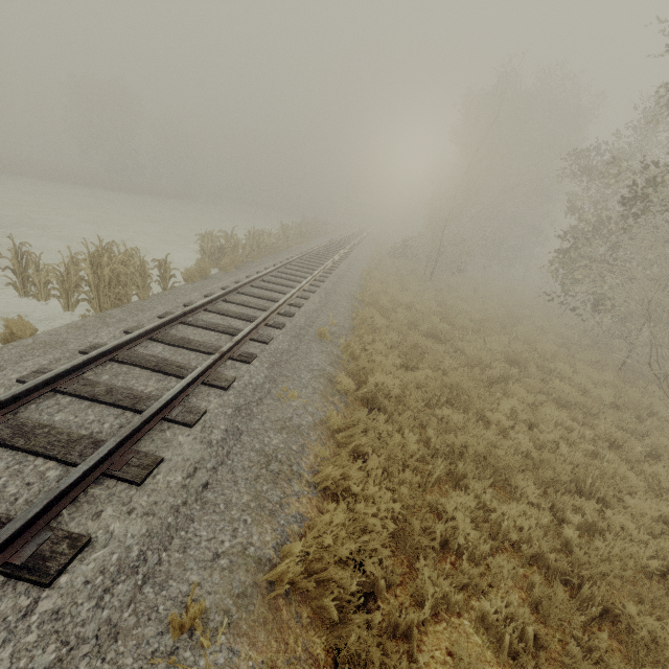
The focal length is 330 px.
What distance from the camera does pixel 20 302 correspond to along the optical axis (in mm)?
8758

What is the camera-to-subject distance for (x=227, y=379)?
5449mm

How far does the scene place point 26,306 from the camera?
862 centimetres

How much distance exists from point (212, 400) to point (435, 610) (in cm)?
373

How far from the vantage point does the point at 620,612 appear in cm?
345

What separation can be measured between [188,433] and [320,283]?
9.71 metres

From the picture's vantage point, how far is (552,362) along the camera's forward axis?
36.2 ft

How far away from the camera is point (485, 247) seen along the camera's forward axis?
27844 millimetres

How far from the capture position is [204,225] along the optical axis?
29.6m

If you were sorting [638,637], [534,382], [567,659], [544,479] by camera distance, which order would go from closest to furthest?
[567,659]
[638,637]
[544,479]
[534,382]

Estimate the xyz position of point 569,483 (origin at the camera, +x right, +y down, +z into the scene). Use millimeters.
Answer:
(3870, 2456, 5516)

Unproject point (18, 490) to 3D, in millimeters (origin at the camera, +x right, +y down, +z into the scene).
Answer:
(-2950, 1458, 3121)

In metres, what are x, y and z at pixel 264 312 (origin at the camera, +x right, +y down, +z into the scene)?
(-1.86, -0.60, 8.97)

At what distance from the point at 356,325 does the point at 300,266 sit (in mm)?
6465

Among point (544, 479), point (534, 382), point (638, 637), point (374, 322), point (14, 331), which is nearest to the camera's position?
point (638, 637)

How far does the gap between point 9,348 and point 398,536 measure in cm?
656

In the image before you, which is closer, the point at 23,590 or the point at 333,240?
the point at 23,590

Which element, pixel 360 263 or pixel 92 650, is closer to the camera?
pixel 92 650

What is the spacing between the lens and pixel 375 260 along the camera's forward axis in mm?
26000

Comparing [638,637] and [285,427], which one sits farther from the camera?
[285,427]

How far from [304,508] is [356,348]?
4619 millimetres
